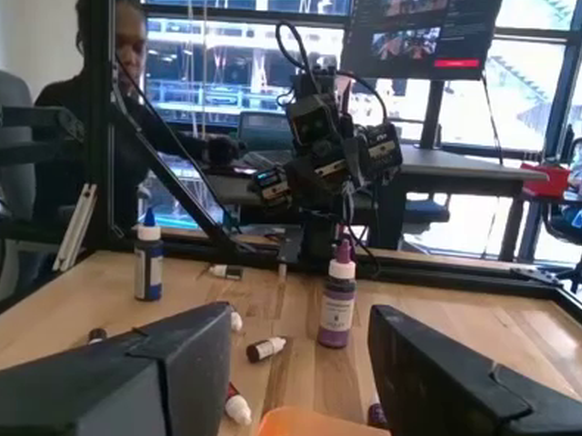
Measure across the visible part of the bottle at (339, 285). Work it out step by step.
Real size ≈ 12.1 cm
Edges: (333, 347), (345, 239)
Size in pixels = sqrt((345 - 333)^2 + (347 - 239)^2) = 109 px
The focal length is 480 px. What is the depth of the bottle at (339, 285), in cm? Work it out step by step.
Distance from the camera = focal length * real size / size in pixels = 480 * 12.1 / 109 = 53.3 cm
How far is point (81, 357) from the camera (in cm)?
7.1
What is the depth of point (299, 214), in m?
0.759
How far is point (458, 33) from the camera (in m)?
1.058
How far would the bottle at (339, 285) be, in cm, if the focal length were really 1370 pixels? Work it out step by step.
Distance from the camera = focal length * real size / size in pixels = 1370 * 12.1 / 109 = 152.1 cm
